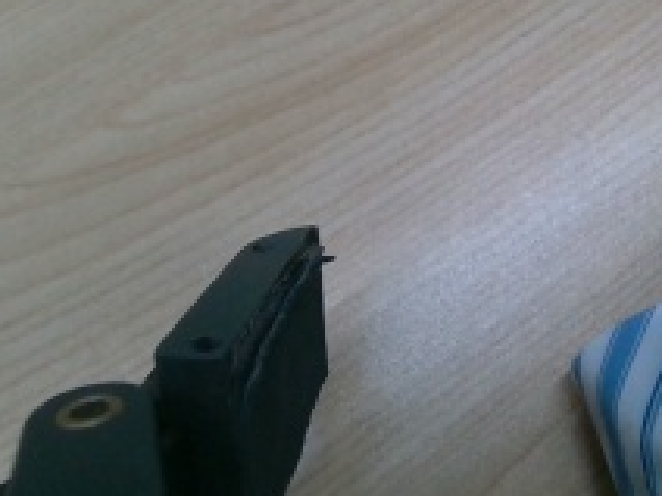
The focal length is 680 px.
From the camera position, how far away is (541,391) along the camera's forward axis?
4.66 inches

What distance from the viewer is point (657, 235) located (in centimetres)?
12.4

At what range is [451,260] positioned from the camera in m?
0.13

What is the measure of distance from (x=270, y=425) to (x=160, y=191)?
0.236 feet

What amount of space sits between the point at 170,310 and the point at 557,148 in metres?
0.08

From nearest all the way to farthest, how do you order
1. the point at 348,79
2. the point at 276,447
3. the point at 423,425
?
the point at 276,447, the point at 423,425, the point at 348,79

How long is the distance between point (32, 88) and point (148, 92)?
23mm

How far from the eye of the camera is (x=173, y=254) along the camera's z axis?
0.13 metres

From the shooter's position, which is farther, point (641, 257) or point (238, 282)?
point (641, 257)

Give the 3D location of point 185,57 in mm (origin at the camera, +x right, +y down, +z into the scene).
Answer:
(-29, -39, 146)

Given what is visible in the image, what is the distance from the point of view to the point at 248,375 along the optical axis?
0.07m

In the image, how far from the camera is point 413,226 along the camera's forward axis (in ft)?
0.43

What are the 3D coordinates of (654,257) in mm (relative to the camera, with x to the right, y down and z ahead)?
(62, 2, 123)

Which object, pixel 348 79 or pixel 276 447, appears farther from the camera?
pixel 348 79

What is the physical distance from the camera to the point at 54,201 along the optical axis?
0.14 meters

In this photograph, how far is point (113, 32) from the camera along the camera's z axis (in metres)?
0.15

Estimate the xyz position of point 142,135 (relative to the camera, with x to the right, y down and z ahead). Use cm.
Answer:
(-3.6, -2.2, 14.1)

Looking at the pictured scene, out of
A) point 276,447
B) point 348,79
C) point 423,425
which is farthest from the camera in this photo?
point 348,79

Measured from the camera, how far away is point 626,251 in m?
0.12

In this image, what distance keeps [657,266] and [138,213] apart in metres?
0.10

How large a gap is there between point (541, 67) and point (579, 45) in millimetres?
10

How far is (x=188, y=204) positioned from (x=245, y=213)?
11 millimetres

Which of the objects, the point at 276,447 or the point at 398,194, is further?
the point at 398,194
